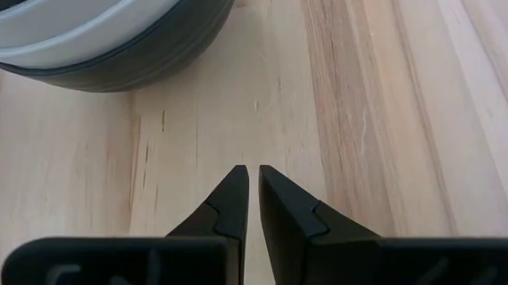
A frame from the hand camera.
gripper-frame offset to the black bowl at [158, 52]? 39 mm left; 43 mm up; 24 mm forward.
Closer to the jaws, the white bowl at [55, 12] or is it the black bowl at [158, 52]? The black bowl.
